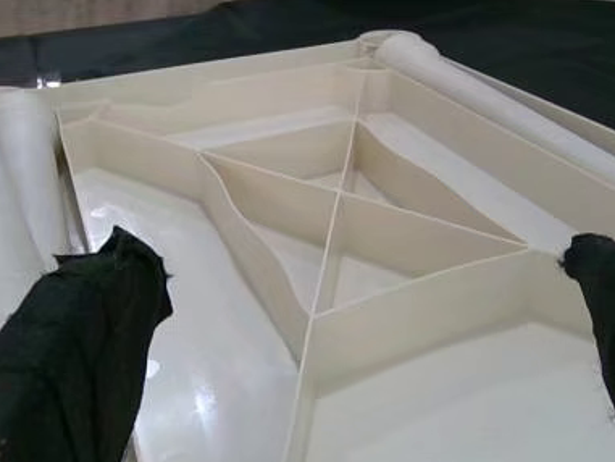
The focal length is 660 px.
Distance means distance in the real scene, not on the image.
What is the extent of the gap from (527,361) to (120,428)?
20.9 centimetres

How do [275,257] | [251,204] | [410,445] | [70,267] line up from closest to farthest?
[70,267], [410,445], [275,257], [251,204]

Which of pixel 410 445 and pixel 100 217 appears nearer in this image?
pixel 410 445

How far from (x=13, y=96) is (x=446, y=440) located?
1.157ft

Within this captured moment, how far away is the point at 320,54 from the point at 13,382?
19.75 inches

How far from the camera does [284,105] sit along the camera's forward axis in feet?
1.660

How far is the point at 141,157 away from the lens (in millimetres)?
409

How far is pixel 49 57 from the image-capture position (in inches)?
26.64

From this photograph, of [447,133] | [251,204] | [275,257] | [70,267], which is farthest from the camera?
[447,133]

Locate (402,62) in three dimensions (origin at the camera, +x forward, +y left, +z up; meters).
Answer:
(0.497, -0.073, 0.128)

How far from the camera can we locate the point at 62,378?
0.070m

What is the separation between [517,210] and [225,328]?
0.588ft

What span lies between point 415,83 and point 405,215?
19.5 cm

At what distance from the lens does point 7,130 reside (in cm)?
39.0

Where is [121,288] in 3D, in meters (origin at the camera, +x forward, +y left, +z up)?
(0.088, 0.024, -0.007)

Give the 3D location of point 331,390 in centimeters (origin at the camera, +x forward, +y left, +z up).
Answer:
(25.1, -1.0, -5.9)

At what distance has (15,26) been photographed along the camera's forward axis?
1048mm

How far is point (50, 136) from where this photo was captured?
0.403m

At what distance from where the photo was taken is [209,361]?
0.868ft

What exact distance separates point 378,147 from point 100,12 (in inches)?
33.00

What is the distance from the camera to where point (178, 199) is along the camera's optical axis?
1.271 feet

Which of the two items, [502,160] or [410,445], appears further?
[502,160]
